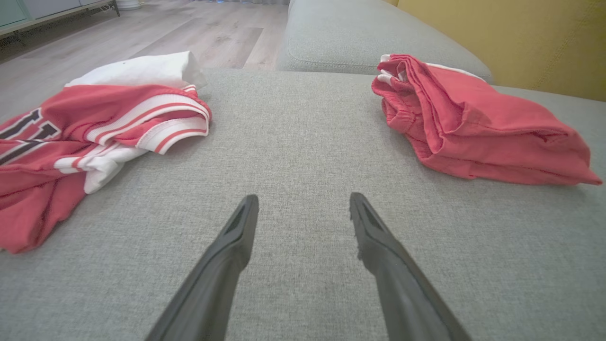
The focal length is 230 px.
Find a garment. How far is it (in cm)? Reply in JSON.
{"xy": [480, 133], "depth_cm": 16.8}
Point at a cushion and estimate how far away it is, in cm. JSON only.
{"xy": [503, 240], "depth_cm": 16.0}
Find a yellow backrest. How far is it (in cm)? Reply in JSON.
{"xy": [535, 38], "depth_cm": 50.1}
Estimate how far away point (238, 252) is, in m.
0.076
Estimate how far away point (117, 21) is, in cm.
203.1
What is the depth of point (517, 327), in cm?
12.7
